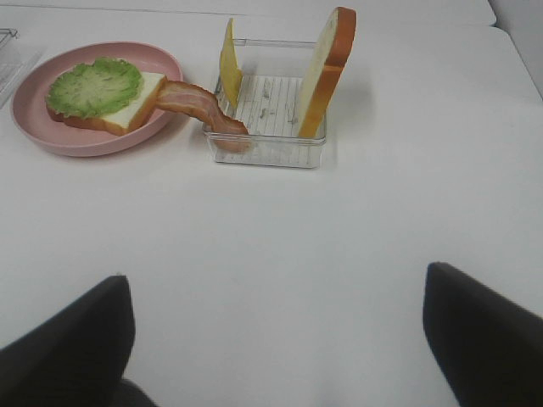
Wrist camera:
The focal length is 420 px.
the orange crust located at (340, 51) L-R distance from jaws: right 72 mm
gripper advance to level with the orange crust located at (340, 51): 322 mm
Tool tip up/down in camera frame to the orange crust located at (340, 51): up
